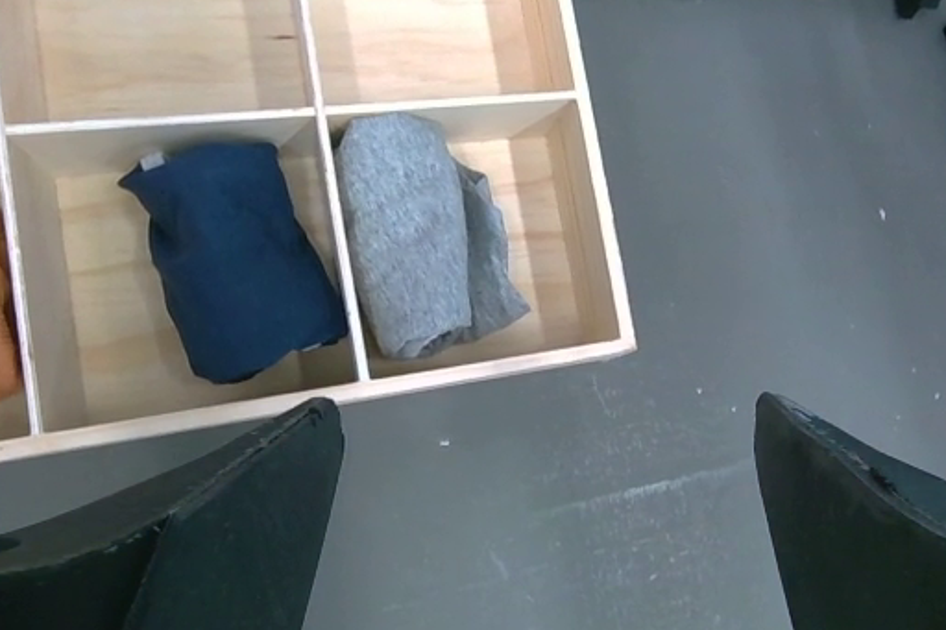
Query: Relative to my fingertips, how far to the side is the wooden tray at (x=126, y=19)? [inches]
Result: 7.2 inches to the left
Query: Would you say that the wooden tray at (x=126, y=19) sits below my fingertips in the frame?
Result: no
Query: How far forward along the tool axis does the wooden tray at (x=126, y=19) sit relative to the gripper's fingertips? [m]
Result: ~0.216 metres
